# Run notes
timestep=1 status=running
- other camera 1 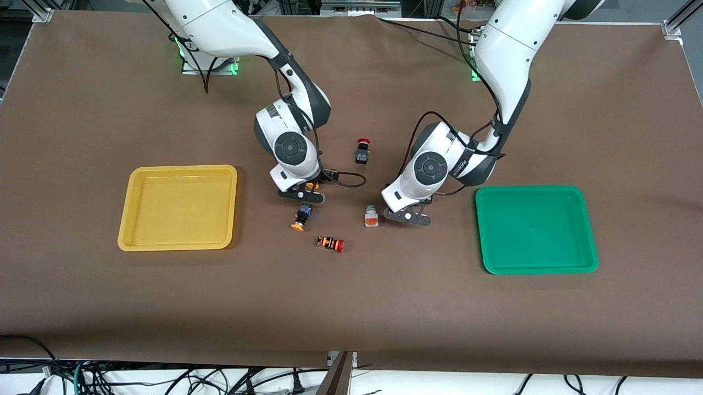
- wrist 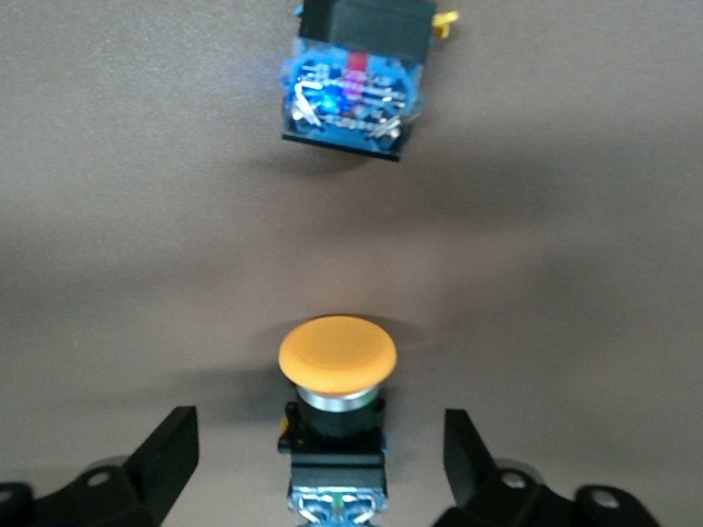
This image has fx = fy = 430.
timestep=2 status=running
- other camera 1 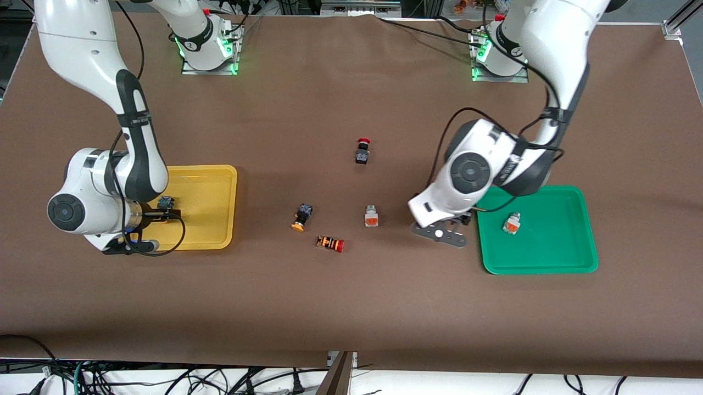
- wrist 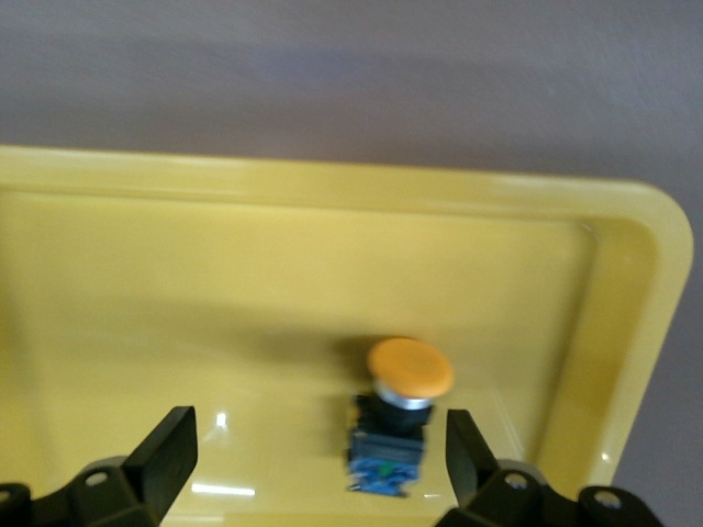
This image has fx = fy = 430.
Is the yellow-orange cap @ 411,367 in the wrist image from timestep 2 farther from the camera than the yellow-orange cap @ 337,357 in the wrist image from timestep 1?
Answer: Yes
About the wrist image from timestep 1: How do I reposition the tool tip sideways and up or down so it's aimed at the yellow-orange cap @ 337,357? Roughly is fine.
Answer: Right by 5 millimeters / up by 33 millimeters
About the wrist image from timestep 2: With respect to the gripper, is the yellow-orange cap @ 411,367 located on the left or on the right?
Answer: Right
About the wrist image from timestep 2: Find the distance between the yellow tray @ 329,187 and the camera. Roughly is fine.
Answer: 159 millimeters
